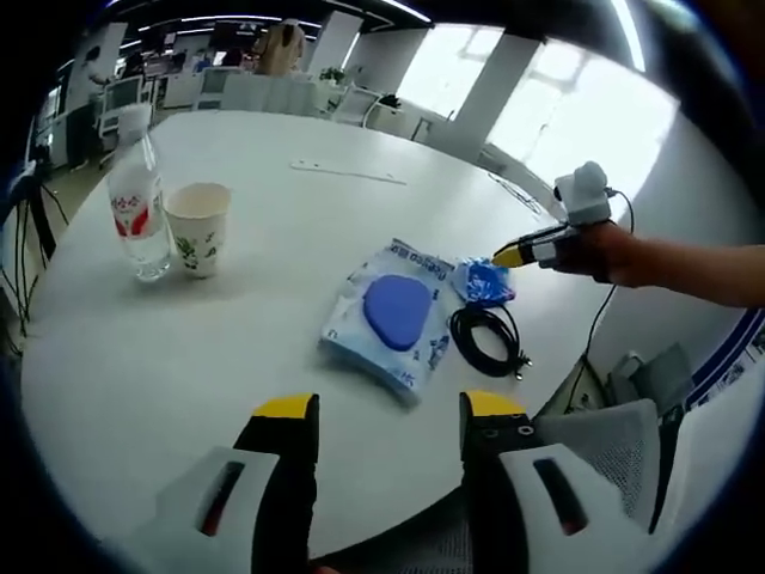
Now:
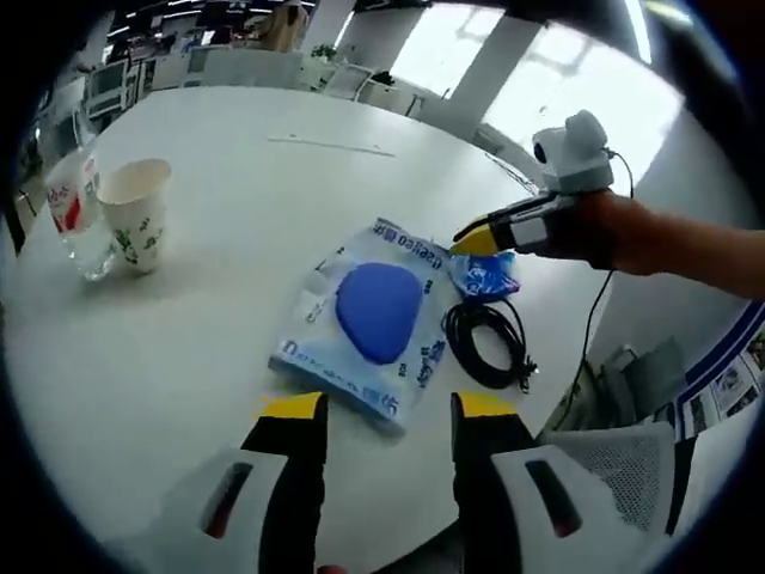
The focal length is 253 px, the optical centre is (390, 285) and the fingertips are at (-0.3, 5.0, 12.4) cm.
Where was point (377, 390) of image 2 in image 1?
[397, 369]
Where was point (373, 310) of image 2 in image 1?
[392, 311]
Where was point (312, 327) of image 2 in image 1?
[346, 322]
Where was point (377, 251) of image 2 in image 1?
[393, 266]
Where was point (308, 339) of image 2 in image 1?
[343, 331]
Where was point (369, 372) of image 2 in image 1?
[390, 356]
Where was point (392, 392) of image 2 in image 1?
[409, 371]
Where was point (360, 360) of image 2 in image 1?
[383, 347]
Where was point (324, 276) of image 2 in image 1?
[353, 285]
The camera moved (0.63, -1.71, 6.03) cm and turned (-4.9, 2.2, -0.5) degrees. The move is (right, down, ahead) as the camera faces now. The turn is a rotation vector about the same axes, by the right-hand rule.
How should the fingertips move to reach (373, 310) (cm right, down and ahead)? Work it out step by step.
In image 1: (392, 311)
Lens distortion: small
Corrected for the turn = (392, 311) rotated by (4.9, -2.2, 0.5) degrees = (382, 289)
Shift in y = 289 - 310 = -21 px
Pixels from centre = 289 - 285 = 4 px
Depth = (focal length * move down - pixels from centre * move ahead) / shift = (253 * (-1.71) - 4 * 6.03) / (-21) = (-432.63 - 24.12) / (-21) = -456.75 / (-21) = 21.8 cm
Right of the camera = (x - centre x) * depth / focal length = (373 - 390) * 21.8 / 253 = -1.5 cm
Down from the camera = (y - centre y) * depth / focal length = (310 - 285) * 21.8 / 253 = 2.2 cm
From the fingertips = (right, down, depth) - fingertips = (-1.5, 2.2, 21.8) - (-0.3, 5.0, 12.4) = (-1.2, -2.8, 9.4) cm
Would the fingertips close on that exact spot? no
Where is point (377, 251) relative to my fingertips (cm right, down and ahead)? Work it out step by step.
In image 1: (393, 266)
Lens distortion: small
Corrected for the turn = (393, 266) rotated by (4.9, -2.2, 0.5) degrees = (384, 244)
Shift in x = 384 - 377 = 7 px, too small to triangulate
Estimated depth ≈ 26.6 cm
Right of the camera = (x - centre x) * depth / focal length = (377 - 390) * 26.6 / 253 = -1.4 cm
Down from the camera = (y - centre y) * depth / focal length = (251 - 285) * 26.6 / 253 = -3.6 cm
From the fingertips = (right, down, depth) - fingertips = (-1.4, -3.6, 26.6) - (-0.3, 5.0, 12.4) = (-1.1, -8.6, 14.2) cm
Would the fingertips close on that exact spot? no
